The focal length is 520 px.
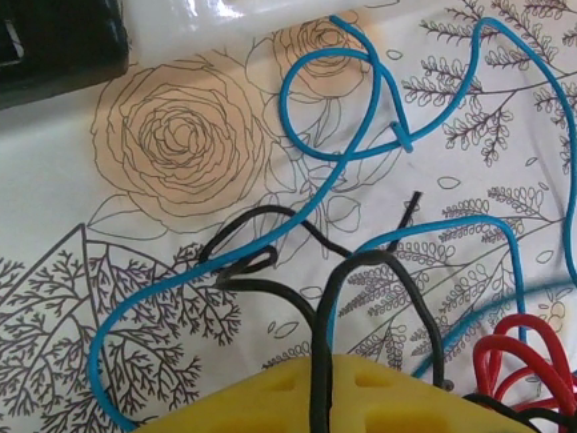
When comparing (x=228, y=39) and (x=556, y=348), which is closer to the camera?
(x=228, y=39)

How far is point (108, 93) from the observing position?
11.3 cm

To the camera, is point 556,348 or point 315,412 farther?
point 556,348

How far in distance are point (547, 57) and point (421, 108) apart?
1.93 inches

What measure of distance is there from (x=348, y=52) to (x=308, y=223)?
0.147 ft

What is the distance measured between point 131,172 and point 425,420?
0.08 m

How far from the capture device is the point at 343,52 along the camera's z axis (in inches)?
5.08

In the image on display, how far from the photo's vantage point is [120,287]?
11.0 centimetres

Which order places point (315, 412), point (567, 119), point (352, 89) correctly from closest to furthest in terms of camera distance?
point (315, 412) < point (352, 89) < point (567, 119)

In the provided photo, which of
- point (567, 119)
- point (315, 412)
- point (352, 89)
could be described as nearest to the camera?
point (315, 412)

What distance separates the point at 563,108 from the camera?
0.15m

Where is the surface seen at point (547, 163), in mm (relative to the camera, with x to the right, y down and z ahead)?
(75, -16, 146)

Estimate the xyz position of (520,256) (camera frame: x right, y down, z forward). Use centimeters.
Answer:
(6.4, 1.1, 14.1)

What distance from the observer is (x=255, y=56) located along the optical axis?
123mm

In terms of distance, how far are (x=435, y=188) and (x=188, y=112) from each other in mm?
65

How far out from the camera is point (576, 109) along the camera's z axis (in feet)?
0.50

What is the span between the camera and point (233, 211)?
0.12 m

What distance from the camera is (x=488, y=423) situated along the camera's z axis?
2.62 inches

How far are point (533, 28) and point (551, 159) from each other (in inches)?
1.58

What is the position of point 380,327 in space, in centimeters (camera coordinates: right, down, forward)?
(2.2, 2.7, 12.7)

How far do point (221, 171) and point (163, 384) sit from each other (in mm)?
47

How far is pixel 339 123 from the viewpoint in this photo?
12.8 centimetres

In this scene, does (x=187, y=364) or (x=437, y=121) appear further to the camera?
(x=437, y=121)
